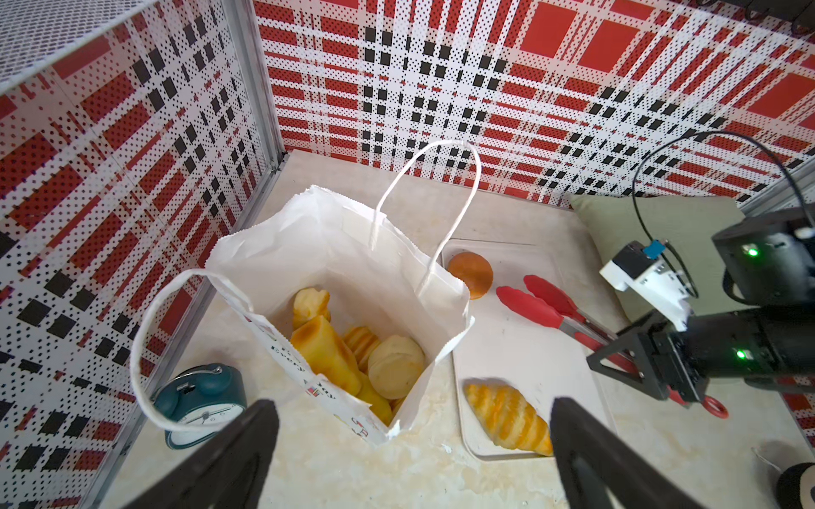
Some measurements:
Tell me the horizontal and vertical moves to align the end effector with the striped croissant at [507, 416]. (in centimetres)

About 14.0 centimetres to the right and 30.1 centimetres down.

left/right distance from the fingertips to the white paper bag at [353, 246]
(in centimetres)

From here, 7.0 centimetres to the left.

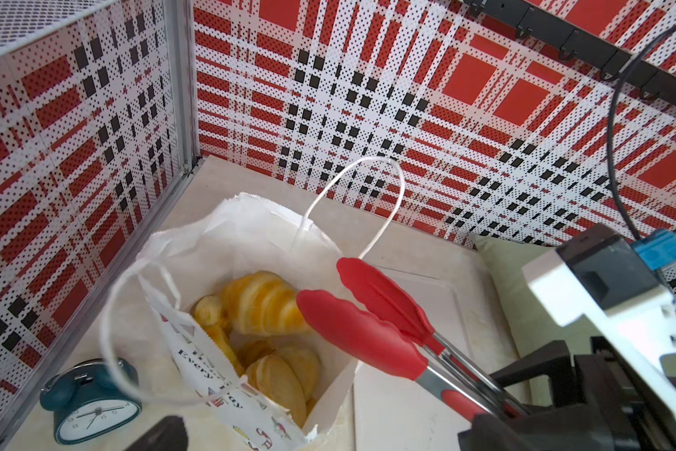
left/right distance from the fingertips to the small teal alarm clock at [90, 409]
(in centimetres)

From here, 26.9 centimetres to the left.

